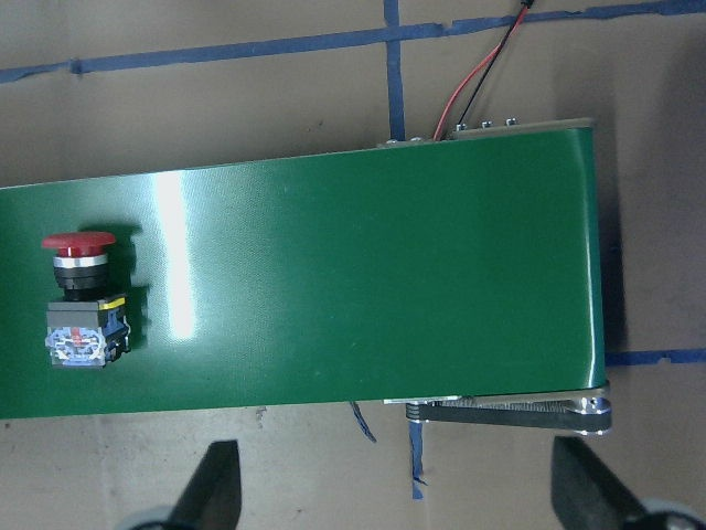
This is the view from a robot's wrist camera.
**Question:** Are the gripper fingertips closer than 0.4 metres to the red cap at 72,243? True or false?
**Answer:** True

